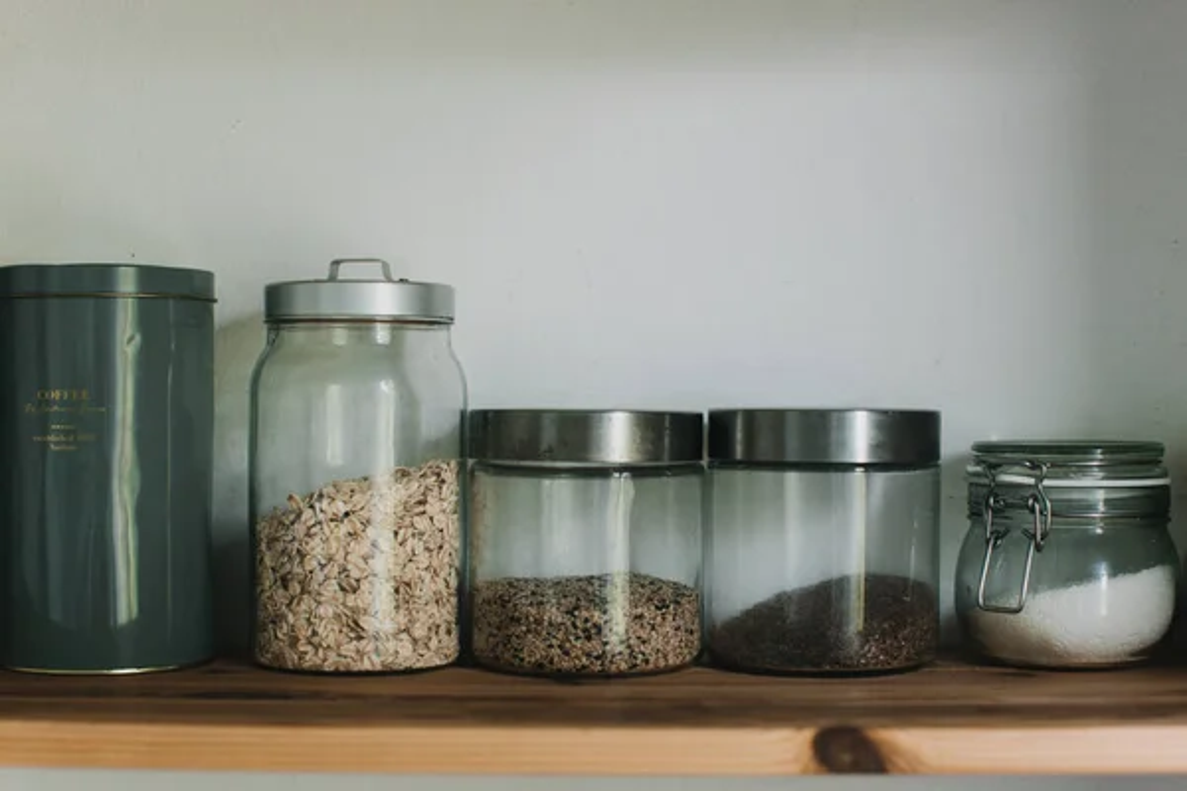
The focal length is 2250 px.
> In the actual world, the pantry storage jar at (355, 477) is how far from the metal screw lid at (586, 436), in centimeters? Leave out the unit.
12.2
> Estimate the distance that separates the wire clasp on jar at (1000, 532) and the point at (926, 536). (in centimeters) Leave out the unit.
4.0
> What's the straight distance from the point at (149, 180) over to the point at (414, 649), in centimeters? Leave out the unit.
30.4
> depth of the metal screw lid at (586, 436)
(in centimeters) Leave out the unit.
110.6
> How far is the pantry storage jar at (355, 477) from me, looking through this camera, in centimeters? Leave out the unit.
113.5
